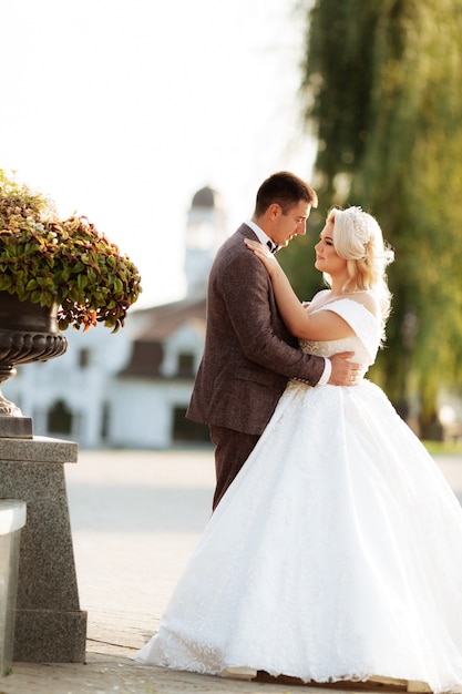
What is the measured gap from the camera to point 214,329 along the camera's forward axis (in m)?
9.41

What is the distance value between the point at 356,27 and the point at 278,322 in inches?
1089

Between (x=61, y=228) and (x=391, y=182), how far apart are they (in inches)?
1115

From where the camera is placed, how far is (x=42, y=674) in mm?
8223

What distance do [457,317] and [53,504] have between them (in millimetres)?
29170

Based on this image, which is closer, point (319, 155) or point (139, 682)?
point (139, 682)

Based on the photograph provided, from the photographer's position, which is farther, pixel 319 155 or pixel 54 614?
pixel 319 155

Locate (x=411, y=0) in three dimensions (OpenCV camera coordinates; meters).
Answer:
(3.06, -5.86, 36.68)

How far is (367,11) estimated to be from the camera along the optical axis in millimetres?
36579

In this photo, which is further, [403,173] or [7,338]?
[403,173]

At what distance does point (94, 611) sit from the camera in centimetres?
1152

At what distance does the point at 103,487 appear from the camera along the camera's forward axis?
32843 mm

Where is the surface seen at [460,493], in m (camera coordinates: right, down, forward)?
(3.39, 2.17, 32.03)

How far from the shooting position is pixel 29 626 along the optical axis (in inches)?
341

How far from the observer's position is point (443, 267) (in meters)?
37.3

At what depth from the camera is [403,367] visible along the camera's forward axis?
1524 inches

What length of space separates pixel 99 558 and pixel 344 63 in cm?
2172

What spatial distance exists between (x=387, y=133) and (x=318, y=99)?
5.16ft

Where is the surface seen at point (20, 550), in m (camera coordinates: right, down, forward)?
(-0.84, 0.82, 8.68)

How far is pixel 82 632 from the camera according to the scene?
28.5ft

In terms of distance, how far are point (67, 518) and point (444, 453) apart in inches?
2456
